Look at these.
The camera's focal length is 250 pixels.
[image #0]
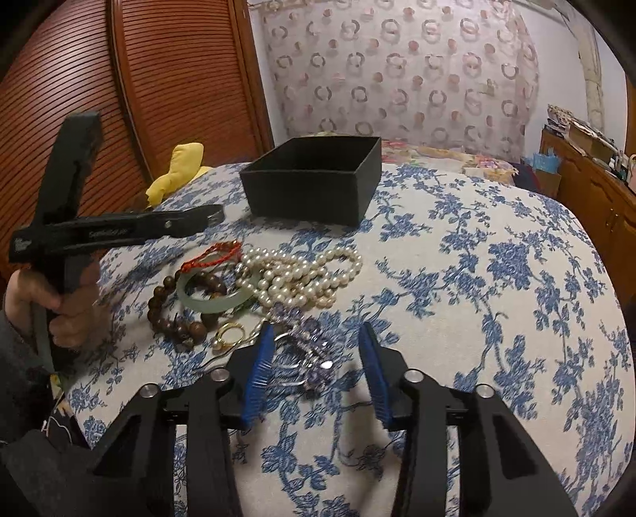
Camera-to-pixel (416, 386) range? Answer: 68mm
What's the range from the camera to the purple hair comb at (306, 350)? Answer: 134mm
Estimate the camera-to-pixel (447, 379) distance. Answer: 117mm
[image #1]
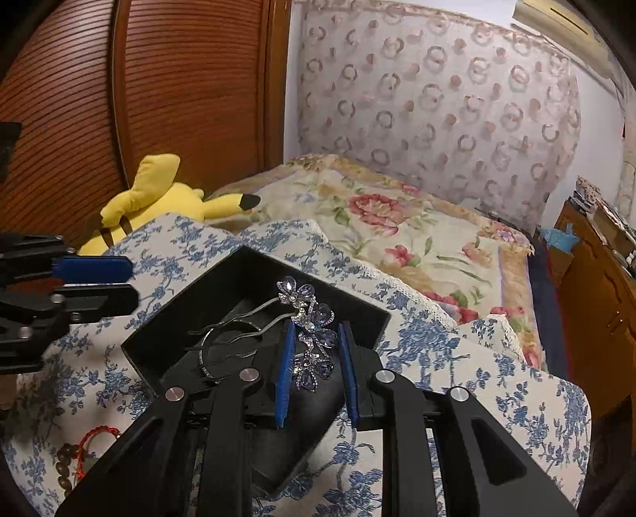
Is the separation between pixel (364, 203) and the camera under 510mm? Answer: no
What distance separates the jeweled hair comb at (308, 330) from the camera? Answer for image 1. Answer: 122mm
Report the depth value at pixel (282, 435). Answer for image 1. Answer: 136mm
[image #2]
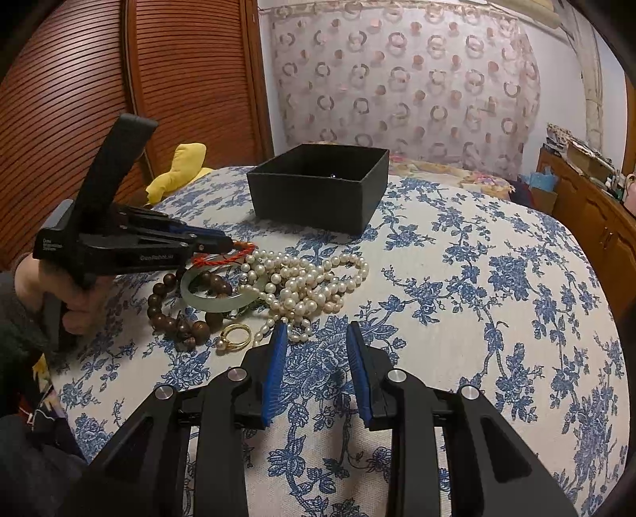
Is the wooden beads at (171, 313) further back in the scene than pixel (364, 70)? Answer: no
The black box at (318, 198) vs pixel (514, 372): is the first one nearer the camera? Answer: no
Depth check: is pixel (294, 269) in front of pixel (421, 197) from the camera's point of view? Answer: yes
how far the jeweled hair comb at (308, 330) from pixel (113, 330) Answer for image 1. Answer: 213mm
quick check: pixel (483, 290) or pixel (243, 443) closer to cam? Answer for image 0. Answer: pixel (243, 443)
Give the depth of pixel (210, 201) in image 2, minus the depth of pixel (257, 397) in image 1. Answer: 268mm
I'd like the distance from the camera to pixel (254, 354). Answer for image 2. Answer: 91mm
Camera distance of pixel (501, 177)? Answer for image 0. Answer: 862mm
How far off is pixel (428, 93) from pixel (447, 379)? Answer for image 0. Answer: 2112mm
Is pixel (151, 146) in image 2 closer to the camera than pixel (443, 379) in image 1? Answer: no
